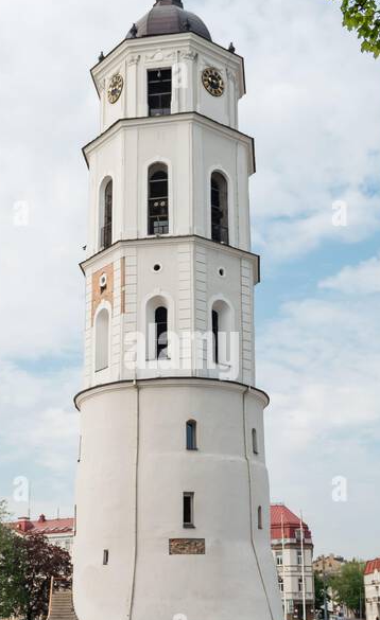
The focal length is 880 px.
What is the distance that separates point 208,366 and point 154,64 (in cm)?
1330

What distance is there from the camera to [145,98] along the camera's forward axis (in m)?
37.5

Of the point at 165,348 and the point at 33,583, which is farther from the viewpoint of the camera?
the point at 33,583

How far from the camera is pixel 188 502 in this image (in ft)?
103

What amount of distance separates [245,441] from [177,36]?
17.0 m

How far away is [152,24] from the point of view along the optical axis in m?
38.9

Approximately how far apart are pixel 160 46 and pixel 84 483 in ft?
60.2

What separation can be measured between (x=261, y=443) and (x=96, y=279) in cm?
947

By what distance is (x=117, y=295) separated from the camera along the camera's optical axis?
34064 millimetres

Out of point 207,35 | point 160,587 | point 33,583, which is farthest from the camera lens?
point 33,583

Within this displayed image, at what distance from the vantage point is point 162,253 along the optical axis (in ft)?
113

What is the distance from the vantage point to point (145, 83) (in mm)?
37653

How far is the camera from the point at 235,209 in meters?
36.8

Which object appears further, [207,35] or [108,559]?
[207,35]

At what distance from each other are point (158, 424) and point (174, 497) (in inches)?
108

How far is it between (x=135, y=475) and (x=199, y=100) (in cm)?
1593

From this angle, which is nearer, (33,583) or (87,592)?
(87,592)

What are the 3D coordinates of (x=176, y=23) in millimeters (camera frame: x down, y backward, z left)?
(-12069, -38772, 580)

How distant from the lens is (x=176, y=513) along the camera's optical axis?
3097cm

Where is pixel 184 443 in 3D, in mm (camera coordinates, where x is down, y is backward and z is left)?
(4923, -31750, 219)

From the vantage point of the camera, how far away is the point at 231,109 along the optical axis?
128 ft

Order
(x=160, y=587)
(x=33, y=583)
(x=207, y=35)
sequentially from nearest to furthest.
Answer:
(x=160, y=587) → (x=207, y=35) → (x=33, y=583)

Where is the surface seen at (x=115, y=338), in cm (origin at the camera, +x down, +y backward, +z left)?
(115, -3385, 290)
